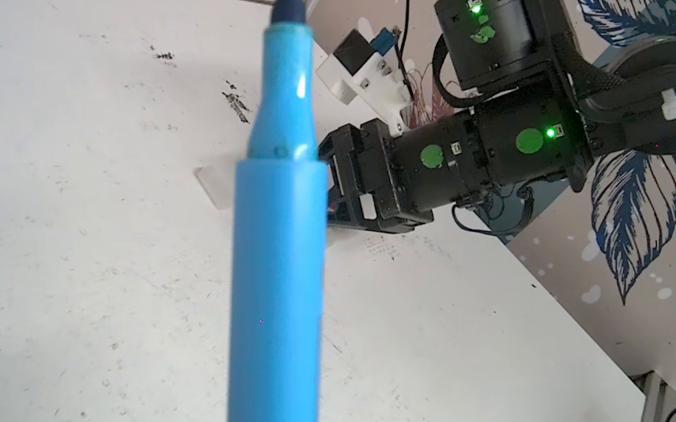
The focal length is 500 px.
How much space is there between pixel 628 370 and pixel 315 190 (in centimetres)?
75.3

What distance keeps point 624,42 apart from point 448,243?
0.989 feet

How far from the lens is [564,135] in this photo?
327 mm

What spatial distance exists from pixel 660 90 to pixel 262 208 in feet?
0.924

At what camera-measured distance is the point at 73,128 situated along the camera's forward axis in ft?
1.187

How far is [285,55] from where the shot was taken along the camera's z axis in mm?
71

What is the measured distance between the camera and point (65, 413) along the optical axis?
0.234 m

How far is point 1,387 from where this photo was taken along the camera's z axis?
223mm

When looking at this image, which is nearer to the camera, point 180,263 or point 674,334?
point 180,263

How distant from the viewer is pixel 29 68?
0.375 metres

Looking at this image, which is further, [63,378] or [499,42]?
[499,42]

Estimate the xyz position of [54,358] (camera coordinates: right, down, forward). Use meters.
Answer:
(-0.152, 0.074, 0.247)

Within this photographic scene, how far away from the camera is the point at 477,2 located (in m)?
0.318

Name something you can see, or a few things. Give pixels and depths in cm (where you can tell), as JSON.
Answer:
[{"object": "translucent pen cap", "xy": [211, 179]}, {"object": "blue pen", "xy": [279, 307], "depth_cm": 6.7}]

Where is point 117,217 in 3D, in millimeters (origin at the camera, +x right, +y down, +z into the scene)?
(-157, 4, 333)

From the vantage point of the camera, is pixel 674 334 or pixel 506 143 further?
pixel 674 334

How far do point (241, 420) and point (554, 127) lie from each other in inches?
12.02

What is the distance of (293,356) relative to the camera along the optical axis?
0.223ft
